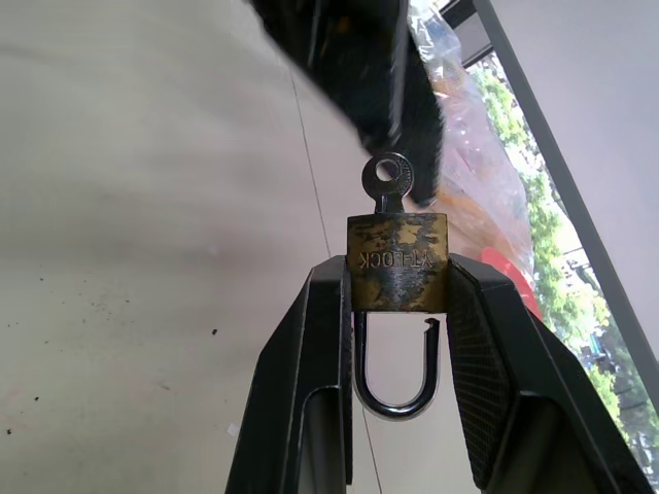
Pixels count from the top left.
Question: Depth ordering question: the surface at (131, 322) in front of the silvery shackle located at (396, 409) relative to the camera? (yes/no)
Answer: no

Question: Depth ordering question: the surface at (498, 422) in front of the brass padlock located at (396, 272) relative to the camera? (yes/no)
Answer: yes

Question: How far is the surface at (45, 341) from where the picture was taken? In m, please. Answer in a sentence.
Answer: The surface at (45, 341) sits 0.146 m from the camera.

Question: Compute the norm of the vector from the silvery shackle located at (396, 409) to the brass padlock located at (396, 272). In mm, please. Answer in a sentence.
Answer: The actual distance between the silvery shackle located at (396, 409) and the brass padlock located at (396, 272) is close to 34 mm.

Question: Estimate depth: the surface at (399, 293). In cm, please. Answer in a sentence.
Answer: The camera is separated from the surface at (399, 293) by 9.0 cm.

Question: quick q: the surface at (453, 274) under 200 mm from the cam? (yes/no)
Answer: yes

